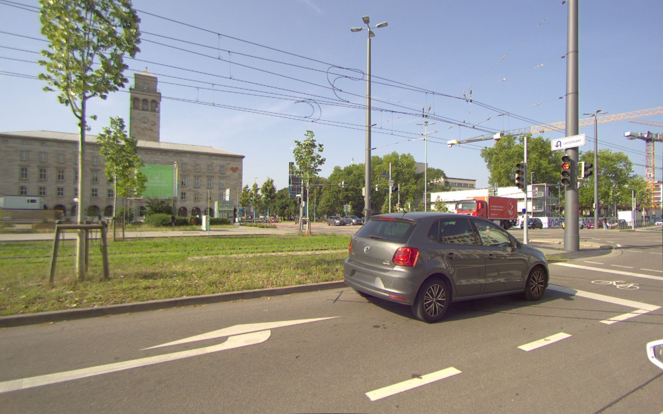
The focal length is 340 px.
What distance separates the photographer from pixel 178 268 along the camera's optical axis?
7.12 meters

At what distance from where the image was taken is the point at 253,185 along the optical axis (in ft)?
162

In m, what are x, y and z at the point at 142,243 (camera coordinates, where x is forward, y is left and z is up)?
(12.59, 7.09, -1.22)

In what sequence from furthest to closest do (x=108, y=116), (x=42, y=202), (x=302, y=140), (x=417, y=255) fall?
1. (x=42, y=202)
2. (x=302, y=140)
3. (x=108, y=116)
4. (x=417, y=255)

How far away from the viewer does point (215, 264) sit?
7550 millimetres

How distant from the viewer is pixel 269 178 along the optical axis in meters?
43.4

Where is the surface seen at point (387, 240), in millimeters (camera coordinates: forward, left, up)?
(4607, -731, -400)

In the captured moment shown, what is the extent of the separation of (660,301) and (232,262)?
8.12m

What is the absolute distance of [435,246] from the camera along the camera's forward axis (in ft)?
15.1

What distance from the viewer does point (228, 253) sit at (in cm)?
963

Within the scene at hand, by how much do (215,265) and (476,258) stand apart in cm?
528

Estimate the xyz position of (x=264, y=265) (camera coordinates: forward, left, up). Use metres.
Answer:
(7.56, 1.54, -1.20)

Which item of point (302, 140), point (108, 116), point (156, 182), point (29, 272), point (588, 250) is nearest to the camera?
point (29, 272)

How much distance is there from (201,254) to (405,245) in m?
6.66

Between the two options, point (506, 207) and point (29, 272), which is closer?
point (29, 272)

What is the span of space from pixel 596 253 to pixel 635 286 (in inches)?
228

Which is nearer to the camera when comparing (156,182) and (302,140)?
(302,140)

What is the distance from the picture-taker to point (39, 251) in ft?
32.9

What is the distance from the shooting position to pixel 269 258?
27.7 feet

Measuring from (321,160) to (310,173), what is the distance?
0.97 m

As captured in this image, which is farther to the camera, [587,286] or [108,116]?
[108,116]

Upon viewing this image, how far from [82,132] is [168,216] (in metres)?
40.2

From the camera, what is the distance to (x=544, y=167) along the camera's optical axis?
79.4 meters
